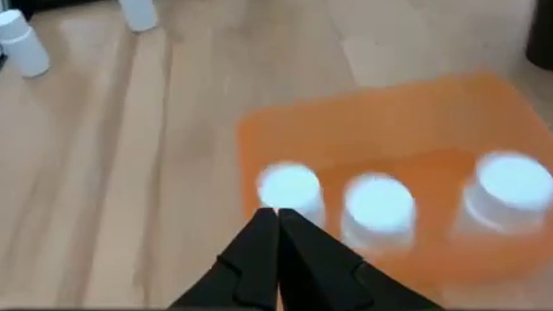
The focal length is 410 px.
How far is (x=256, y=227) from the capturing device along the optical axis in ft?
0.297

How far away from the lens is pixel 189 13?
537 mm

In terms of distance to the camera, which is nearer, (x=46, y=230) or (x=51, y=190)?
(x=46, y=230)

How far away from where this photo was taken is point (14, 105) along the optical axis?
17.21 inches

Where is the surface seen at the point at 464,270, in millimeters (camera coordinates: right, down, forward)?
(116, 72, 269)

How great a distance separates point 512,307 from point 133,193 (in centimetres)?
27.6

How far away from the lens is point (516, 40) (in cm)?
42.8

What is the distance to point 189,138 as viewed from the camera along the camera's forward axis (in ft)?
1.228

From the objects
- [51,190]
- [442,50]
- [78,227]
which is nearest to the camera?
[78,227]

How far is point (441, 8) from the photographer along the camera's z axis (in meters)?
0.481

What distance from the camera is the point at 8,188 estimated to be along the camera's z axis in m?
0.351

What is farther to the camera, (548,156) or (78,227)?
(78,227)

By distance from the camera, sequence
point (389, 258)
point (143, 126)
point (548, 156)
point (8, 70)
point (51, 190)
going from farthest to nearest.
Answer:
point (8, 70), point (143, 126), point (51, 190), point (548, 156), point (389, 258)

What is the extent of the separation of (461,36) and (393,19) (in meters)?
0.075

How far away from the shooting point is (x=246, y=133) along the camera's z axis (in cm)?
37.0

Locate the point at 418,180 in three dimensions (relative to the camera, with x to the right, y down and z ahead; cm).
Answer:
(10.5, 1.9, 32.1)

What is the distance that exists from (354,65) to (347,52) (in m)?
0.025

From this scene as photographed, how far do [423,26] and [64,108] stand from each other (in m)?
0.399

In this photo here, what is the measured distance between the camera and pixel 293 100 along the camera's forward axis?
0.396m

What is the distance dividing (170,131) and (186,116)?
0.080 feet

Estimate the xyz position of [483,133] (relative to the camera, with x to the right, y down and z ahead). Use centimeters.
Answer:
(15.7, -1.7, 33.0)

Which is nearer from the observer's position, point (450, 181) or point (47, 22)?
point (450, 181)

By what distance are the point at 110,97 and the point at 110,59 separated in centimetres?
7.8
